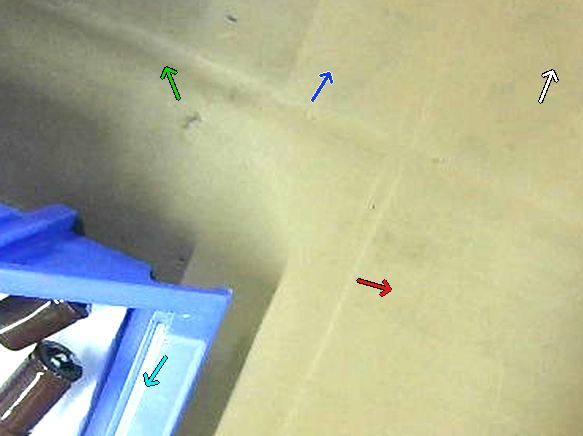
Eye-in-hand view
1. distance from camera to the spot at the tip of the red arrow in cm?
41.5 centimeters.
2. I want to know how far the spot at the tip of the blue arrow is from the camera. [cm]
I'd estimate 39.9 centimeters.
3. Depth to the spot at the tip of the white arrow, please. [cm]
Maybe 39.0 centimeters.
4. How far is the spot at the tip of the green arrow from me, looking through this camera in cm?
Estimated at 40.6 centimeters.
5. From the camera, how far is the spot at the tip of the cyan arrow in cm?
Close to 35.3 centimeters.
